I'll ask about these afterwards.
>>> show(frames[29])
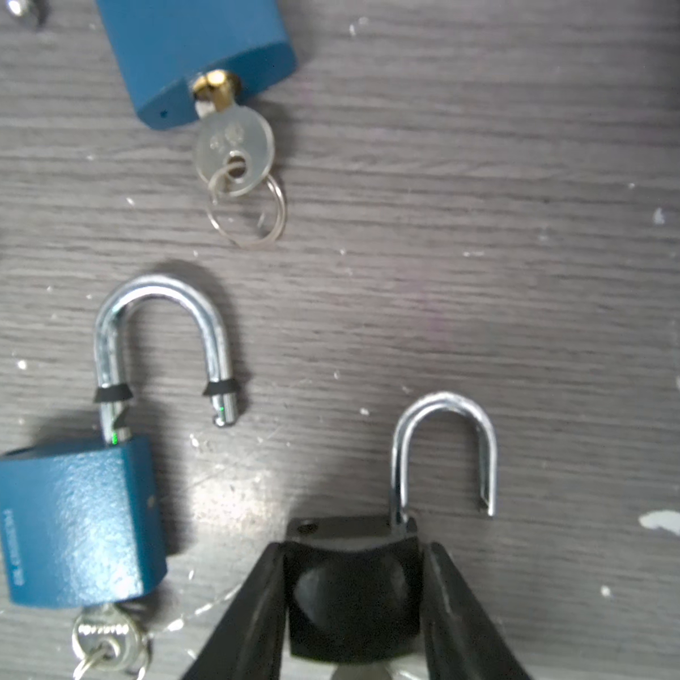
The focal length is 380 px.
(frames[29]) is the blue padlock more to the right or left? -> Left.
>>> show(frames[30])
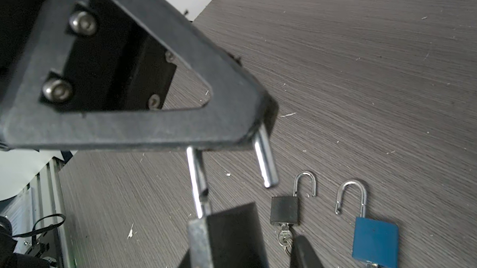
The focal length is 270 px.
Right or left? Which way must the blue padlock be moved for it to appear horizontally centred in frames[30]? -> Left.
